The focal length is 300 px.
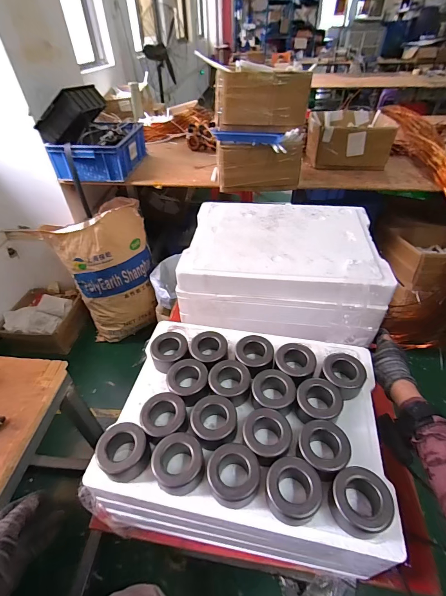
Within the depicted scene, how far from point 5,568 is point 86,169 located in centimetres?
126.6

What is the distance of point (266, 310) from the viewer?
567 mm

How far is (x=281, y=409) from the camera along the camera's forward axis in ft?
1.382

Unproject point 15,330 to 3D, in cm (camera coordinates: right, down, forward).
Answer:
(-99.6, 15.5, 144.2)

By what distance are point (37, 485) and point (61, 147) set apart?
130.5 centimetres

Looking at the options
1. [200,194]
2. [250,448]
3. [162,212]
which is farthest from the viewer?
[200,194]

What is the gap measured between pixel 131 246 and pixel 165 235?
75.8 centimetres

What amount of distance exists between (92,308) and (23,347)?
37.3 cm

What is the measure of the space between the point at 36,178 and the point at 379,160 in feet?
5.304

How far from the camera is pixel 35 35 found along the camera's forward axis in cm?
108.1

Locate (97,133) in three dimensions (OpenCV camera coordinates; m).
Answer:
(-0.485, -0.636, 1.164)

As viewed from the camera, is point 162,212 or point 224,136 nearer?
point 224,136

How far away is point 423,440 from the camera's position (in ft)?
1.370

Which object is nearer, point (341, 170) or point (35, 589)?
point (35, 589)

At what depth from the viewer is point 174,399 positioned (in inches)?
16.54

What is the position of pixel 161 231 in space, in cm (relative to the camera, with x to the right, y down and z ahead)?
(-42.4, -46.2, 207.5)

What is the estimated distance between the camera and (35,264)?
1.671m

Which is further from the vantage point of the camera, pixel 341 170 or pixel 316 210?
pixel 341 170

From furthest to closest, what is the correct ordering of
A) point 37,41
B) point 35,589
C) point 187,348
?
point 37,41, point 35,589, point 187,348

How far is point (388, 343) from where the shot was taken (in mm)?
543

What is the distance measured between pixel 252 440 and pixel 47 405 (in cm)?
52.0

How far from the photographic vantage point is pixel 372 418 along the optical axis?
16.83 inches

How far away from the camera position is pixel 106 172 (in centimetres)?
124.2
